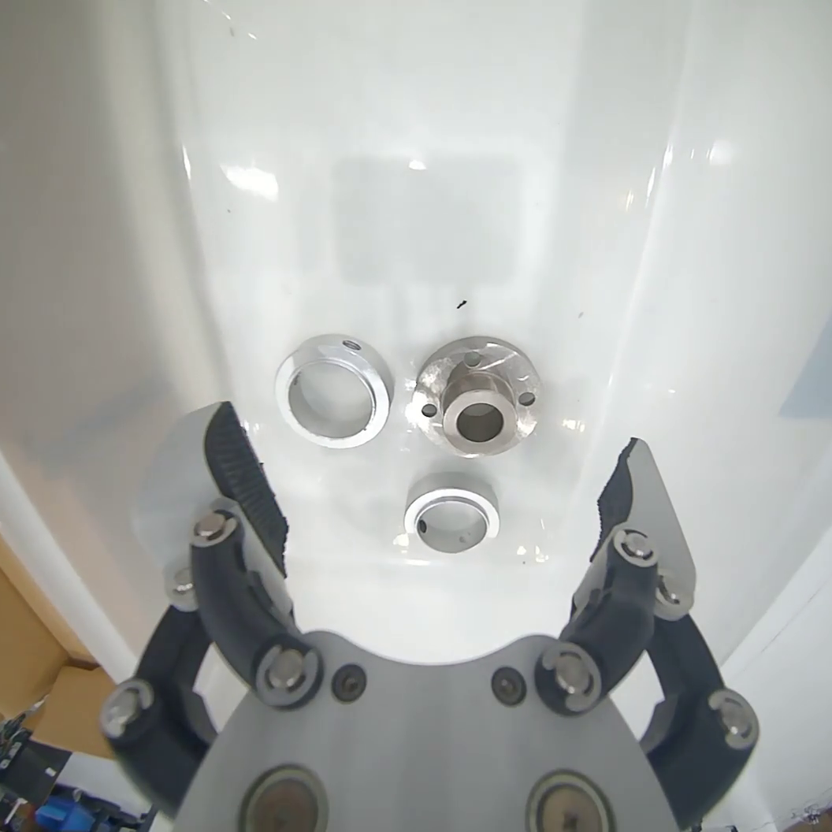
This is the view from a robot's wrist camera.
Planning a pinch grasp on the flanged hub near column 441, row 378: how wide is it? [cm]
5.5 centimeters.

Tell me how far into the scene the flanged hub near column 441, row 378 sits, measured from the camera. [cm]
16.2 centimeters.

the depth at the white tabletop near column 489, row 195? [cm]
13.3 centimeters.

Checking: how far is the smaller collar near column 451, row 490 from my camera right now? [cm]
18.6 centimeters.

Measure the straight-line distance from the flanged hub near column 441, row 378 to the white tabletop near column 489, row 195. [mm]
71 millimeters.

